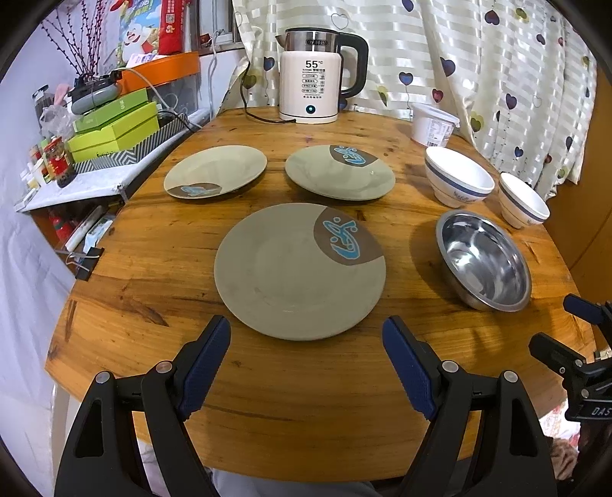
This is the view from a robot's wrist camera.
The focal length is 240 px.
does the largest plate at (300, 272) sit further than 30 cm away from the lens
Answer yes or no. no
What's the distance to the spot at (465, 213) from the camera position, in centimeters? roughly 21.5 cm
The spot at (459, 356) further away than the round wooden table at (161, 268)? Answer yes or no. no
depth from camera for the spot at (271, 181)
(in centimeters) roughly 30.5 cm
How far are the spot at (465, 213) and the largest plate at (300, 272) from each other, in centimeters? roughly 19.3 cm
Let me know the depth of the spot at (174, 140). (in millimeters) roughly 469 mm
